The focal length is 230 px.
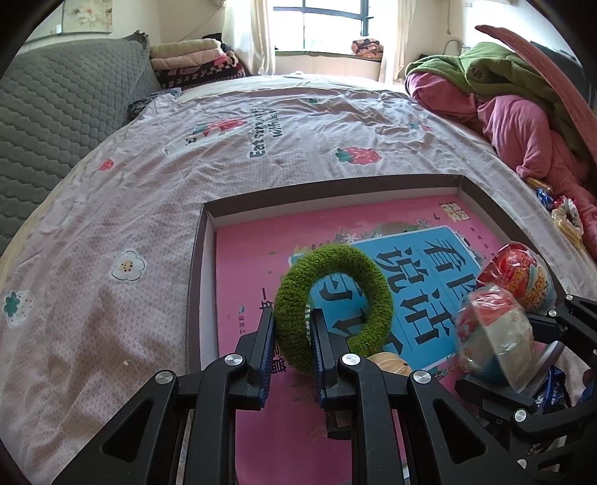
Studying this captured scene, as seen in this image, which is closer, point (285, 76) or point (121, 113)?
point (121, 113)

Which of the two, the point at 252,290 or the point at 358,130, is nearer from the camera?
the point at 252,290

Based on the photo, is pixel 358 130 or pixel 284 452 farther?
pixel 358 130

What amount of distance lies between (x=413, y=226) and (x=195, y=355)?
20.8 centimetres

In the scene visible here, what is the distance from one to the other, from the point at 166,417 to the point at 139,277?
14.5cm

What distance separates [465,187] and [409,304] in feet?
0.644

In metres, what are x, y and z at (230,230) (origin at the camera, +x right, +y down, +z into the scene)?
(-0.057, -0.023, 0.200)

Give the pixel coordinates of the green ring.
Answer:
(332, 299)

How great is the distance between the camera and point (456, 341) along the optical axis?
0.117 metres

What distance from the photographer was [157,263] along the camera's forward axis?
17.2cm

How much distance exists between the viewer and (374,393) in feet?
0.197

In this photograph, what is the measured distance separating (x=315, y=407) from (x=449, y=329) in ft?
0.344

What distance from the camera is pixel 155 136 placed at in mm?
377

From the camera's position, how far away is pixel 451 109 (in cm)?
55.0

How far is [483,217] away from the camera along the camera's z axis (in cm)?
20.2

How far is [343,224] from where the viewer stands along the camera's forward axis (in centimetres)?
20.3

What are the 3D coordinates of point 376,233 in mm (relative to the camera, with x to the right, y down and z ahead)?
(72, -20, 194)

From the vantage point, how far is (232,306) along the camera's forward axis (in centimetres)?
15.1
